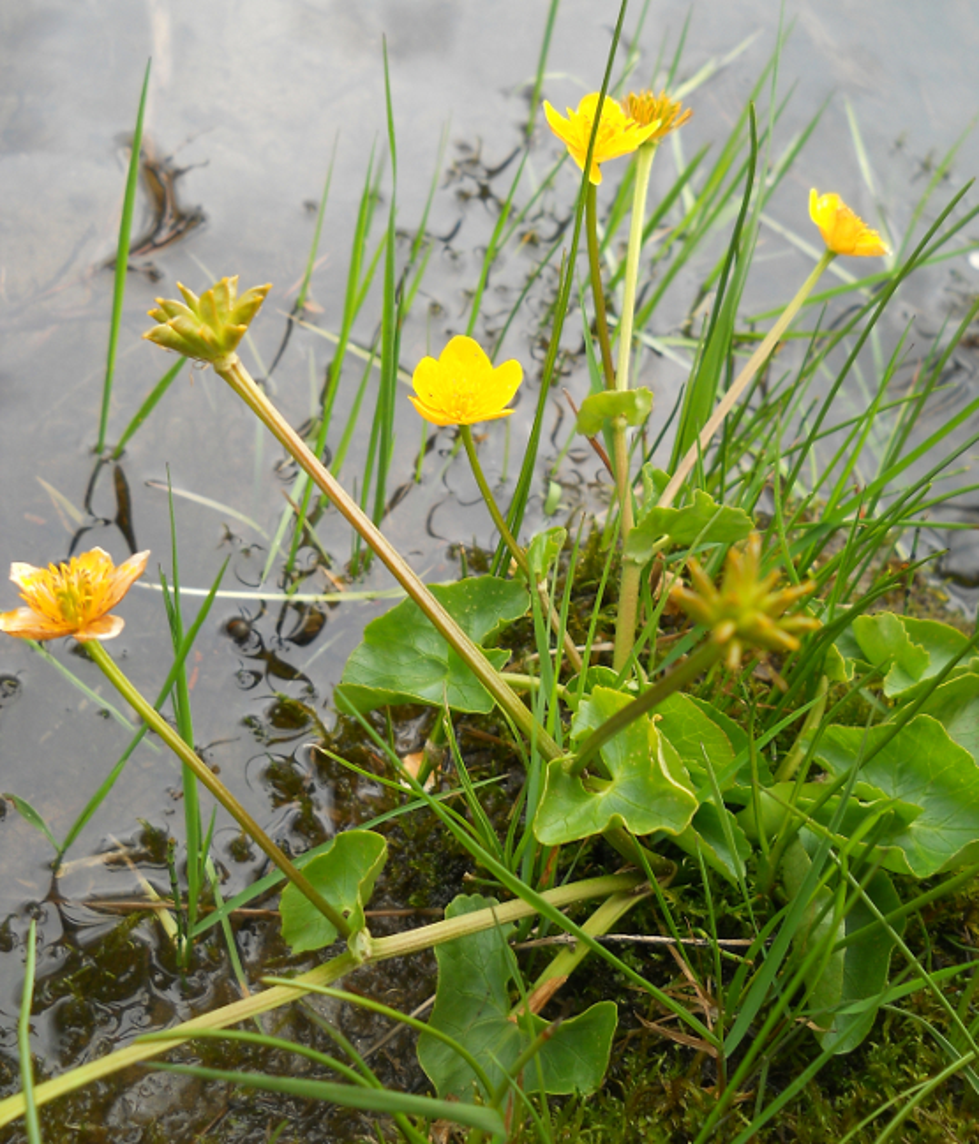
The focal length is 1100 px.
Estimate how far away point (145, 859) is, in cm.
29.4
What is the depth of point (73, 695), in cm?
31.9
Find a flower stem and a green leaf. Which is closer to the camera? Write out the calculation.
Flower stem: pixel (618, 423), depth ≈ 28.4 cm
Green leaf: pixel (494, 1025), depth ≈ 25.6 cm
Compare the depths: 25.6 < 28.4
Closer to the camera: green leaf
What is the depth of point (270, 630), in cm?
34.6
